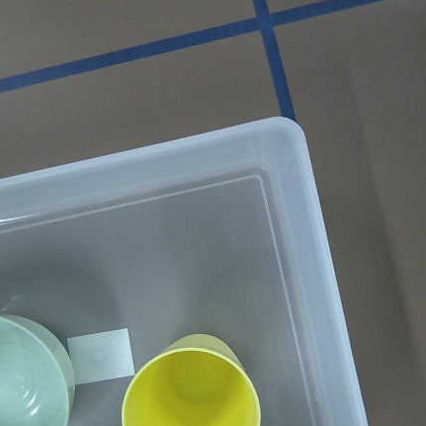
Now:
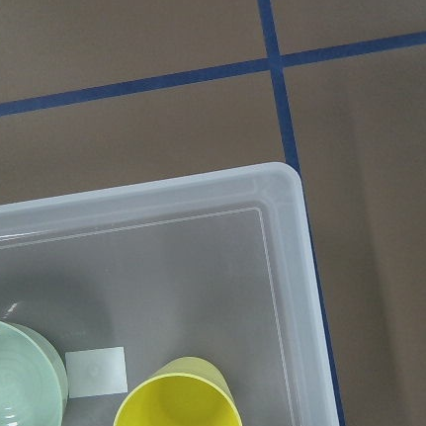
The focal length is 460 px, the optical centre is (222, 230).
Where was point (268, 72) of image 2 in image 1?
[258, 32]
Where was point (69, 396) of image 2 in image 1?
[75, 383]
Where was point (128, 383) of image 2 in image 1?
[135, 365]
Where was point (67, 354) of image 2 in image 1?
[70, 340]
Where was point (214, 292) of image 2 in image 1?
[218, 265]
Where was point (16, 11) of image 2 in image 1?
out of view
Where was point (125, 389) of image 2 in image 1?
[131, 372]
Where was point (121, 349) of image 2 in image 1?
[124, 331]
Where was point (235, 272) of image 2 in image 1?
[239, 243]
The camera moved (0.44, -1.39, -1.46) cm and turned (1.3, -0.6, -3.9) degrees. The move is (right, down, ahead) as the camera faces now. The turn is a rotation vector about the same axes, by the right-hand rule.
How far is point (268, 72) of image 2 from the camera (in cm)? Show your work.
In image 1: (258, 32)
Lens distortion: small
Without the rotation = (258, 32) rotated by (-1.3, 0.6, 3.9) degrees = (275, 47)
Parallax in y = 47 − 72 = -25 px
Pixels from centre = 47 − 230 = -183 px
Depth = (focal length × move down − pixels from centre × move ahead) ÷ parallax = (460 × (-1.39) − (-183) × (-1.46)) ÷ (-25) = (-639.4 − 267.18) ÷ (-25) = -906.58 ÷ (-25) = 36.3 cm
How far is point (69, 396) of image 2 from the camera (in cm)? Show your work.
In image 1: (75, 383)
Lens distortion: small
Without the rotation = (75, 383) rotated by (-1.3, 0.6, 3.9) degrees = (69, 384)
Parallax in y = 384 − 396 = -12 px
Pixels from centre = 384 − 230 = 154 px
Depth = (focal length × move down − pixels from centre × move ahead) ÷ parallax = (460 × (-1.39) − 154 × (-1.46)) ÷ (-12) = (-639.4 − (-224.84)) ÷ (-12) = -414.56 ÷ (-12) = 34.5 cm
